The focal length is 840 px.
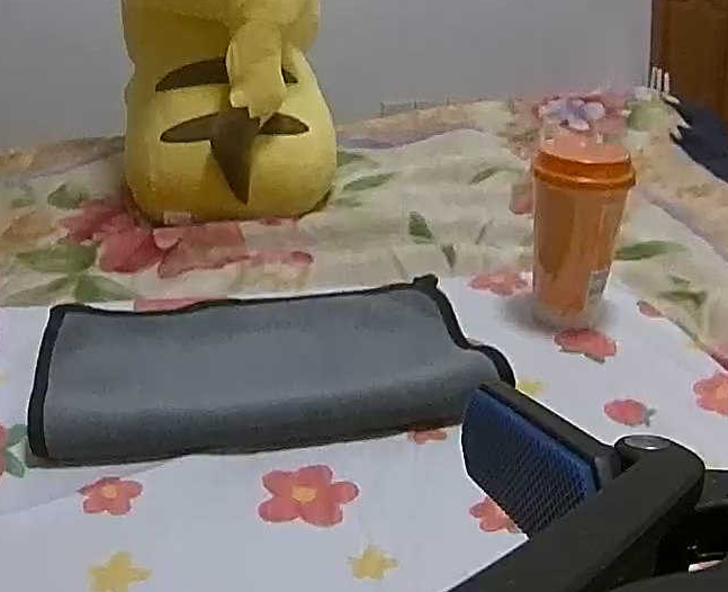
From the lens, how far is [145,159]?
0.842 meters

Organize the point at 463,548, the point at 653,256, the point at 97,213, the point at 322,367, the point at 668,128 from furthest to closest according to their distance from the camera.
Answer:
the point at 668,128
the point at 97,213
the point at 653,256
the point at 322,367
the point at 463,548

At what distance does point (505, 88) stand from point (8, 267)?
153.1 cm

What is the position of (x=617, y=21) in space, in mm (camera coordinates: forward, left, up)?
(2026, -679, 681)

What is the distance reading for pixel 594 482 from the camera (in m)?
0.107

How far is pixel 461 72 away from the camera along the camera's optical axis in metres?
1.976

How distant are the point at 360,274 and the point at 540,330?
0.658 feet

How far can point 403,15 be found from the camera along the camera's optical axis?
6.162ft

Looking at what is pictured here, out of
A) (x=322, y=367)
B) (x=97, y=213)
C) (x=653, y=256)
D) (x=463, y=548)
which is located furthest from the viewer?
(x=97, y=213)

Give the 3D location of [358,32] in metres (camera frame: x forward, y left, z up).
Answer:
(1.865, 0.003, 0.603)

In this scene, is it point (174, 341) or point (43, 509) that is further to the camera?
point (174, 341)

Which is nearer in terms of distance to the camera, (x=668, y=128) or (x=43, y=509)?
(x=43, y=509)

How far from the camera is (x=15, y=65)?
1667mm

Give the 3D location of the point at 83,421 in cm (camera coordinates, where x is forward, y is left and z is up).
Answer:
(46.3, 15.9, -7.5)

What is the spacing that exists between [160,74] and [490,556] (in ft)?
2.090

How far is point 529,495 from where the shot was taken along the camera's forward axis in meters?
0.124

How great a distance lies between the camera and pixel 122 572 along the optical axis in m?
0.384

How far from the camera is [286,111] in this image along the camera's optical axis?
2.824ft

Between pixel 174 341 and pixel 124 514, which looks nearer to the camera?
pixel 124 514

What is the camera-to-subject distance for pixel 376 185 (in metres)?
0.995

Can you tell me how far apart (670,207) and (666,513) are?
3.006 ft

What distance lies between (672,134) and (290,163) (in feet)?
2.017

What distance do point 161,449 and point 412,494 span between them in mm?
146
